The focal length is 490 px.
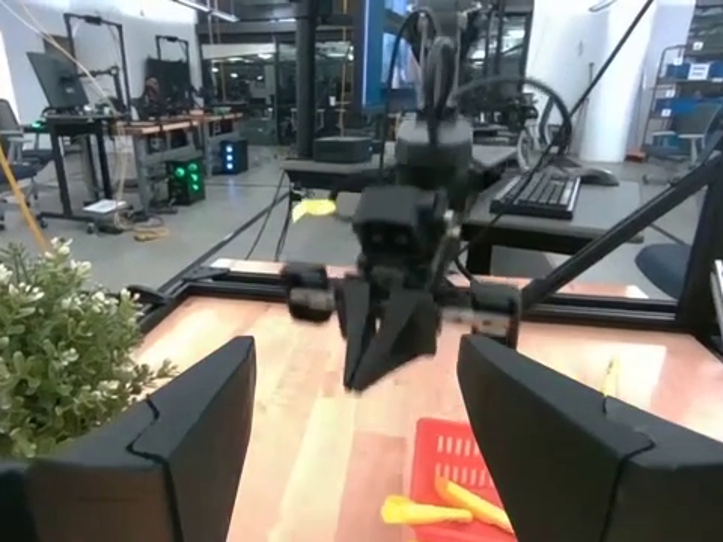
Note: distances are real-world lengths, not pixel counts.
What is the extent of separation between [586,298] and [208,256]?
2.995 m

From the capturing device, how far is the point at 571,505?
7.1 centimetres

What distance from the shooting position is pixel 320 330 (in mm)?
667

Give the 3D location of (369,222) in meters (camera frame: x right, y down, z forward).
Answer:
(0.005, -0.035, 0.348)

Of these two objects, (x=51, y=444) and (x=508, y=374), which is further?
(x=51, y=444)

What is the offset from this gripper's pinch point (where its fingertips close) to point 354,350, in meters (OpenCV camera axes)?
(-0.005, 0.034, 0.226)

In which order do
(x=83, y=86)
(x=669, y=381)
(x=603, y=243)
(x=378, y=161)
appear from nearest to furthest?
(x=669, y=381)
(x=603, y=243)
(x=378, y=161)
(x=83, y=86)

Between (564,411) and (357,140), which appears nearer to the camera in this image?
(564,411)

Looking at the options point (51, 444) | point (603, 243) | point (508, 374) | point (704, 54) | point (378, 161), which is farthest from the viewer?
point (704, 54)

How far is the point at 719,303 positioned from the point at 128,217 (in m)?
4.389

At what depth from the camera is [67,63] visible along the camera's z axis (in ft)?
12.025

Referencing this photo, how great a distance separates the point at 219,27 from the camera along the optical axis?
5125 mm

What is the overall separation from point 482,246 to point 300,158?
50.2 cm

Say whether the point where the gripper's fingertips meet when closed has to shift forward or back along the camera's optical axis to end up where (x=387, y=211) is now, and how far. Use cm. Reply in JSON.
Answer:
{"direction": "forward", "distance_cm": 23.8}

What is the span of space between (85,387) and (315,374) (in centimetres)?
31.6

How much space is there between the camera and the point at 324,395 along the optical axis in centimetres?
52.5

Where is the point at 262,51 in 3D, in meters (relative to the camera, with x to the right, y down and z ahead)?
(-1.073, -2.364, 5.182)

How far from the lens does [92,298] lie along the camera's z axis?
0.290 m

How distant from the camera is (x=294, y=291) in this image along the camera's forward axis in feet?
1.312

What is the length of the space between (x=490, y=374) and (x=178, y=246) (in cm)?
379.6

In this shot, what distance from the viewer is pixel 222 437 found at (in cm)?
7.8

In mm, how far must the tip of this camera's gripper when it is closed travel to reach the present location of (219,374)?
37

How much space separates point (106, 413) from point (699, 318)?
72.8cm

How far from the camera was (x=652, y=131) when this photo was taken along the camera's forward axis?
512.8 centimetres

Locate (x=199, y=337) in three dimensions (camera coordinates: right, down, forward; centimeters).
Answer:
(-21.7, 9.0, 63.3)

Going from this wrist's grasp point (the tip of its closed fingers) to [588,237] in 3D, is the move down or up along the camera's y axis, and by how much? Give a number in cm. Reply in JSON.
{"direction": "up", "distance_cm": 8.2}

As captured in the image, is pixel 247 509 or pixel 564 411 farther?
pixel 247 509
